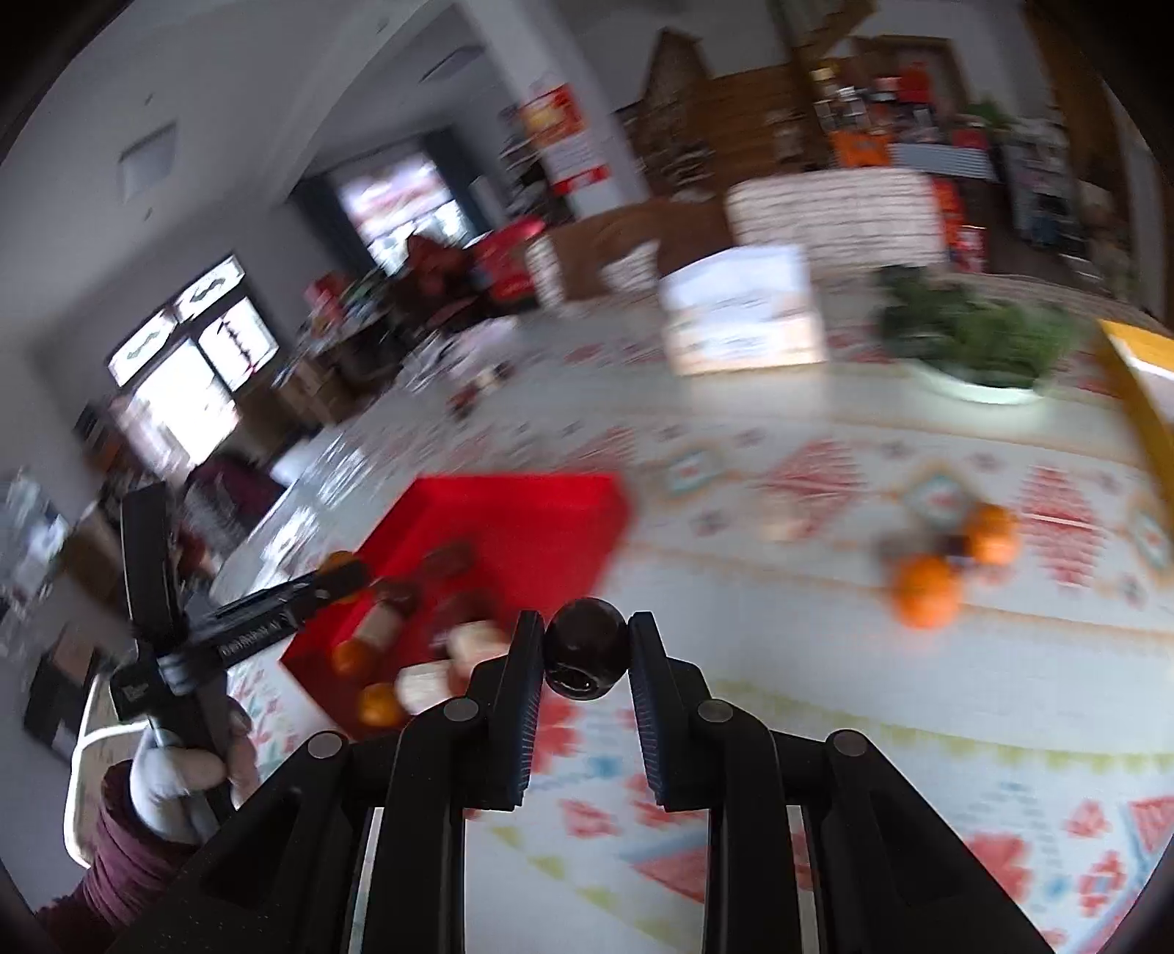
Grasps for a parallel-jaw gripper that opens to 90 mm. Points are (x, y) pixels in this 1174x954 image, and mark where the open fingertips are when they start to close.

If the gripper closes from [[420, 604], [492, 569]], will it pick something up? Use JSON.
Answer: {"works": false, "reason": "slips"}

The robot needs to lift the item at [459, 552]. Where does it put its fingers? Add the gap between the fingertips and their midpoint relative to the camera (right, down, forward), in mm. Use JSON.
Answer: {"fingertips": [[423, 577], [491, 545]], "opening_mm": 68, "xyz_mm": [-100, 45, 351]}

